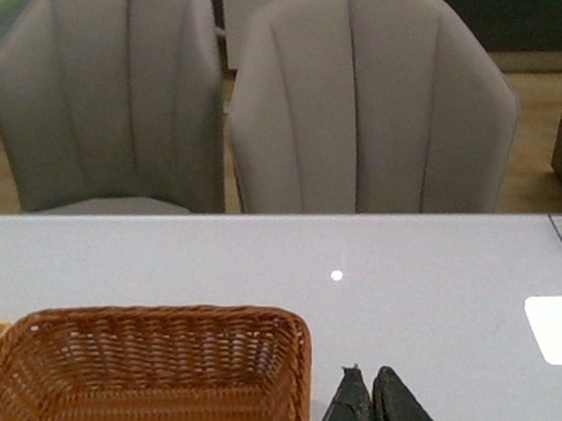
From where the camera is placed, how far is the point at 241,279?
70.3 cm

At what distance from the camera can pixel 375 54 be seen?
1024 mm

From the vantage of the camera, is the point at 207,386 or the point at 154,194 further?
the point at 154,194

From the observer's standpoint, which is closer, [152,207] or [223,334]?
[223,334]

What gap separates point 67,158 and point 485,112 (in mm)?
813

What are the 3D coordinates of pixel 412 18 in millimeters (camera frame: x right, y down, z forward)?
(207, -301, 1013)

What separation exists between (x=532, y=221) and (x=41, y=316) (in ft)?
1.922

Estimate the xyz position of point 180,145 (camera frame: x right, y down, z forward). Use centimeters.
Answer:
(-18.9, -12.1, 123.6)

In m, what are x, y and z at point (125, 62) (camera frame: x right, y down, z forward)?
(-0.283, -0.271, 1.209)

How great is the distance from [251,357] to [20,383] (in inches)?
7.11

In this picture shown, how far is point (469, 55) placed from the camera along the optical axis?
3.304ft

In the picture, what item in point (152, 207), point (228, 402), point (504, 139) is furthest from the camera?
point (152, 207)

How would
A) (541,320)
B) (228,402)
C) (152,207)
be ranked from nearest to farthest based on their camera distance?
(228,402) < (541,320) < (152,207)

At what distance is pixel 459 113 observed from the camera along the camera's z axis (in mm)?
1023

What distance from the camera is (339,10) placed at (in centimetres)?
101.5

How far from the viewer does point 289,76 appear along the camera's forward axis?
40.18 inches

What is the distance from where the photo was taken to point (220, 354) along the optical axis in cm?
52.3

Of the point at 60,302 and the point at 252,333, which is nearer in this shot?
the point at 252,333

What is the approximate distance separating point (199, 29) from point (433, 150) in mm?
451

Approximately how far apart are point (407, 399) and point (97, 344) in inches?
18.91

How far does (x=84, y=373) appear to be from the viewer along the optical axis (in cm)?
53.7

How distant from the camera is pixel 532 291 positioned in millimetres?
676

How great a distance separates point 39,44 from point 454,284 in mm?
897
